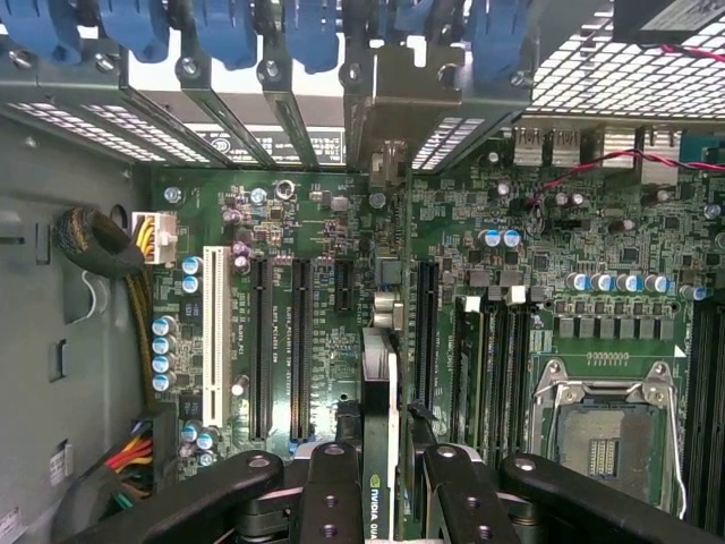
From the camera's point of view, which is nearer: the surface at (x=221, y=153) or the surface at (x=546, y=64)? In the depth comparison of the surface at (x=221, y=153) and the surface at (x=546, y=64), the closer one is the surface at (x=546, y=64).
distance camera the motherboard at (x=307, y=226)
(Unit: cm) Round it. The distance between the lens and the motherboard at (x=307, y=226) is 22 centimetres.
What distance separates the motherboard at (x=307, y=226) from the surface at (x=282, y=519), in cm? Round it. The surface at (x=282, y=519) lies at a distance from the motherboard at (x=307, y=226) of about 15 centimetres.
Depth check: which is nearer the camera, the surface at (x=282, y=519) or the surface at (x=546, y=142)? Of the surface at (x=282, y=519) and the surface at (x=546, y=142), nearest the camera position is the surface at (x=282, y=519).
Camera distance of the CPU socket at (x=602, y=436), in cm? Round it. The CPU socket at (x=602, y=436) has a depth from the camera of 23 centimetres.
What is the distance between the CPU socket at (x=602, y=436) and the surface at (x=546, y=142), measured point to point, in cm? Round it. As the crow flies, the CPU socket at (x=602, y=436) to the surface at (x=546, y=142) is 15 centimetres.
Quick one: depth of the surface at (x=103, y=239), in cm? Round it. Looking through the camera, the surface at (x=103, y=239) is about 17 centimetres away.
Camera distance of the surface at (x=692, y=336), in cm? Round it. The scene depth at the surface at (x=692, y=336) is 23 centimetres.
